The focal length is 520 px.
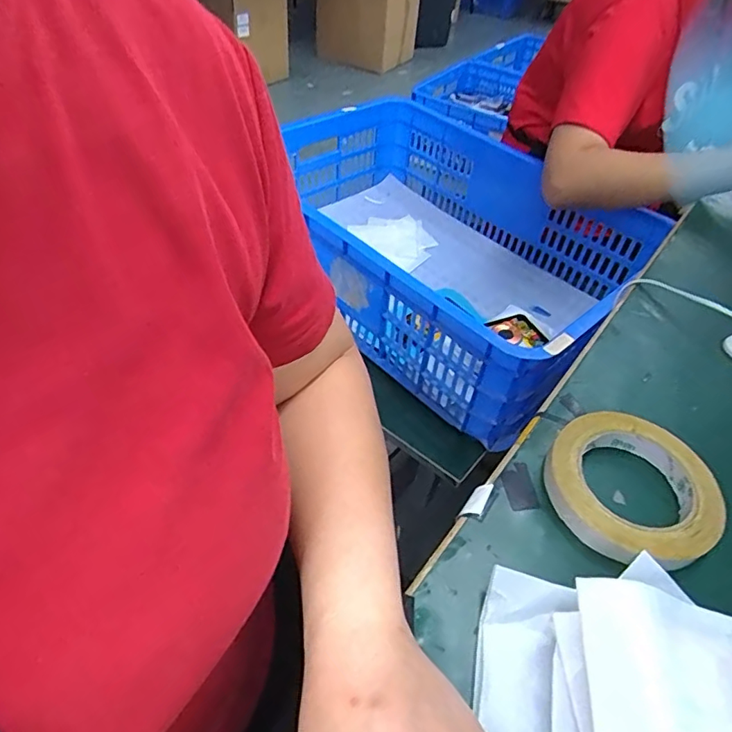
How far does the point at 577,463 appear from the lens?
378 millimetres

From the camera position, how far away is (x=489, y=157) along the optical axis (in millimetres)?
949

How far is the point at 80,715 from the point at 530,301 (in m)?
0.840

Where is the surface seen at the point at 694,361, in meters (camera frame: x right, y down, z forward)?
(0.310, -0.004, 0.494)

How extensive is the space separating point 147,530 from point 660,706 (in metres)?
0.229

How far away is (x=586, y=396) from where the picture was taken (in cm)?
44.4

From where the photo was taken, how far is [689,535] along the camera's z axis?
34.3 centimetres

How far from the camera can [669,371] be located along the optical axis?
0.482 meters

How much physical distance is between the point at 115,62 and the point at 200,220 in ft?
0.188

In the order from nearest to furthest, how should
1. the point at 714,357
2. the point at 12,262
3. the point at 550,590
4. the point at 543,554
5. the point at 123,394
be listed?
1. the point at 12,262
2. the point at 123,394
3. the point at 550,590
4. the point at 543,554
5. the point at 714,357

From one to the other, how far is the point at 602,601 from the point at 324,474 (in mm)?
164

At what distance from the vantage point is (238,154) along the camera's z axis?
22.1cm

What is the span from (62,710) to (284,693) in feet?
0.996

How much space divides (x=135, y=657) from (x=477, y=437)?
52.2 cm

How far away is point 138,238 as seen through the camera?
0.184 m

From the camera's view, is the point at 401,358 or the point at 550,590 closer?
the point at 550,590

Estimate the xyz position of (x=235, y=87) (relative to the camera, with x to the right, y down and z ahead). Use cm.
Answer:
(-5.5, -11.8, 22.1)

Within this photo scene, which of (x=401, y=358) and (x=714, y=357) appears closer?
(x=714, y=357)

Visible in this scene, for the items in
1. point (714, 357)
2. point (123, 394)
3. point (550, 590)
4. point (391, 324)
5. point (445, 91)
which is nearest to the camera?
point (123, 394)

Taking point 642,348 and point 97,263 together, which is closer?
point 97,263

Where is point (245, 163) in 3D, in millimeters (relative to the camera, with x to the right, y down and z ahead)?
(-52, -87, 225)

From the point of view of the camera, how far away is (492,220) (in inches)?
38.31

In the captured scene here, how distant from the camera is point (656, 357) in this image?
1.634 feet
